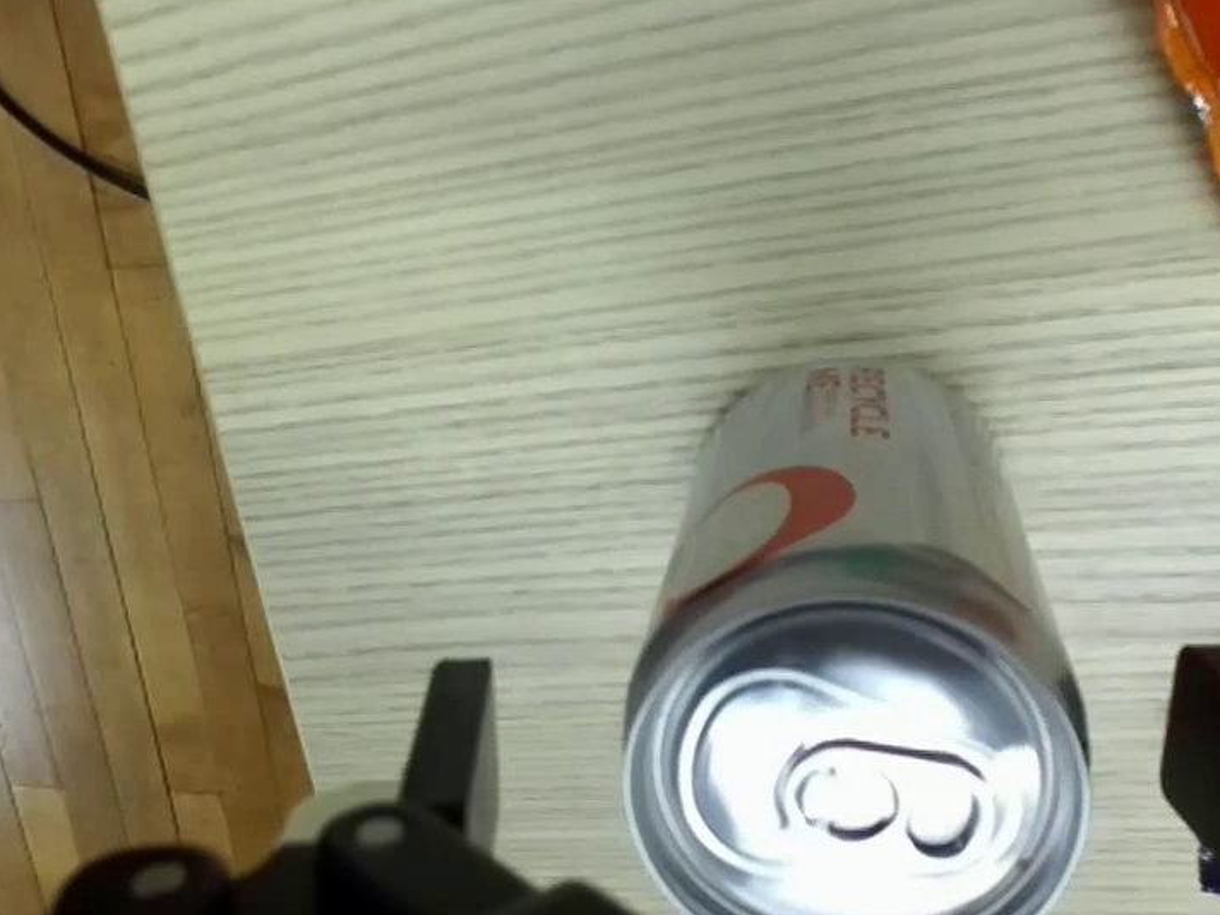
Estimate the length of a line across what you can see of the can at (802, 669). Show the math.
Actual size ~ 5.0 cm
Endpoints: (634, 669), (1070, 669)
Size in the image = 1070 - 634 = 436 px
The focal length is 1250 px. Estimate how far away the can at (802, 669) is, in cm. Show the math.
Depth = focal length * actual size / size in the image = 1250 * 5.0 / 436 = 14.3 cm
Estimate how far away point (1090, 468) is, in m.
0.232
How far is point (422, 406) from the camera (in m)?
0.250
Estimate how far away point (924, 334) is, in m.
0.228
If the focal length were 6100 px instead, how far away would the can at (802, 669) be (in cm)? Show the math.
Depth = focal length * actual size / size in the image = 6100 * 5.0 / 436 = 70.0 cm
